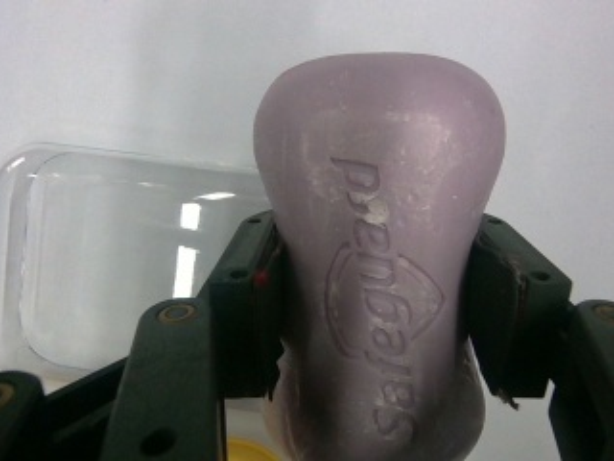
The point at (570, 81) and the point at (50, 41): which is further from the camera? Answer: point at (50, 41)
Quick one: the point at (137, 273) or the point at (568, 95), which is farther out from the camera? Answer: point at (137, 273)
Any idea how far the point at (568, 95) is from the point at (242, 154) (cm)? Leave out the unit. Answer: 12.9
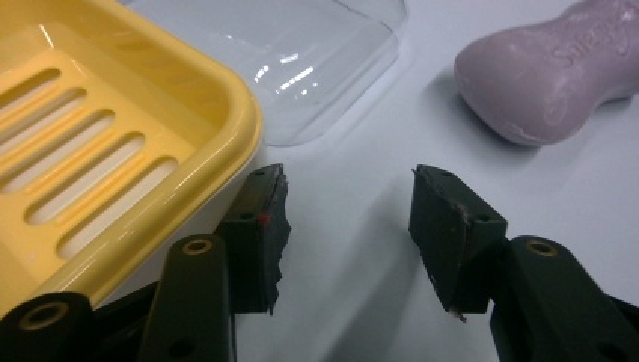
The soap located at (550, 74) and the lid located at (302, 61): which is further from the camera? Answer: lid
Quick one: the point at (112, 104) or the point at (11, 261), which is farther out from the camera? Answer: point at (112, 104)
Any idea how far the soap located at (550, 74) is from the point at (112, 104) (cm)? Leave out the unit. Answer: 15.9
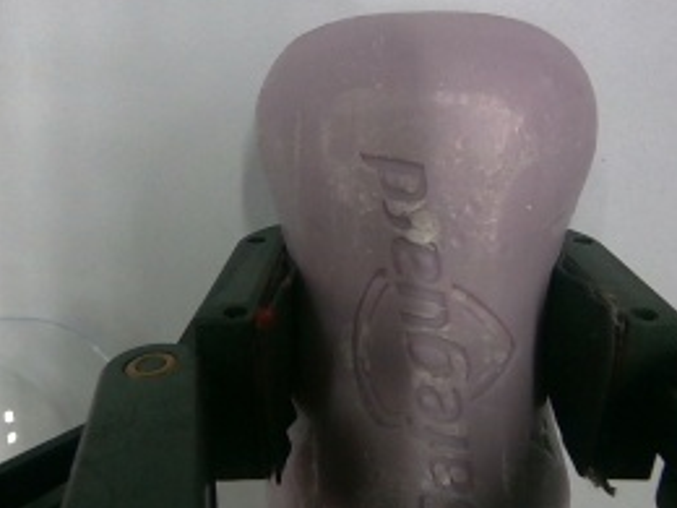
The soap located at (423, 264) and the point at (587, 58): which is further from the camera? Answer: point at (587, 58)
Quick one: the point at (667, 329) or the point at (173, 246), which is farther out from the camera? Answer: point at (173, 246)
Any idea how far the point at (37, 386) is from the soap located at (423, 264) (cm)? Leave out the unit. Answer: 9.8
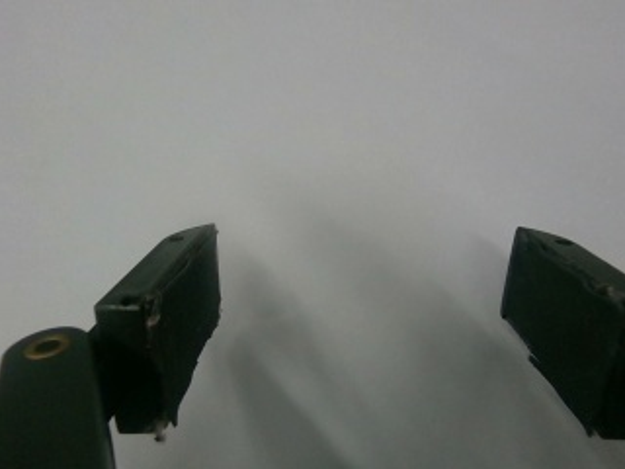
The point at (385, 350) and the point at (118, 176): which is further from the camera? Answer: point at (118, 176)
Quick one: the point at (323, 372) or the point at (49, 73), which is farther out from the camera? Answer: point at (49, 73)
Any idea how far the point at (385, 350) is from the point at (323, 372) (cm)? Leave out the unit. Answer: 1.9
